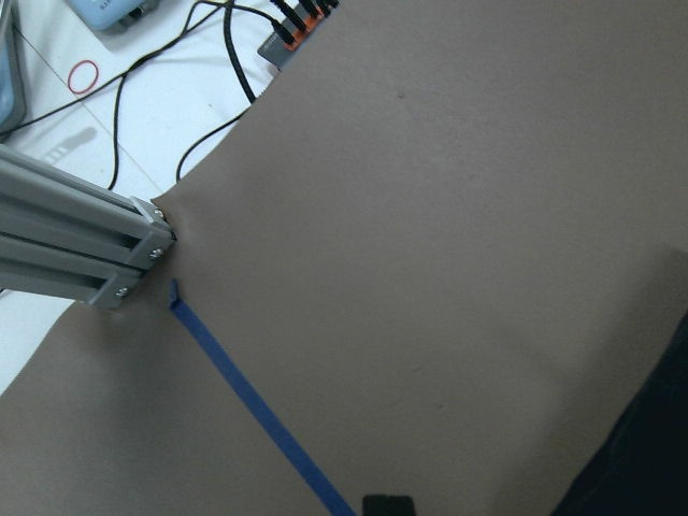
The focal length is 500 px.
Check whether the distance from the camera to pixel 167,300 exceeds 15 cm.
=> yes
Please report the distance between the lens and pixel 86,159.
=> roughly 50.9 cm
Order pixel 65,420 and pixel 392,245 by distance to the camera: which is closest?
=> pixel 392,245
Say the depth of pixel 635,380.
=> roughly 21.8 cm
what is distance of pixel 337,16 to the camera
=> roughly 31.7 cm
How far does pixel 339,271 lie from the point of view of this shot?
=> roughly 28.0 cm
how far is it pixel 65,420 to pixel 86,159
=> roughly 29.1 cm
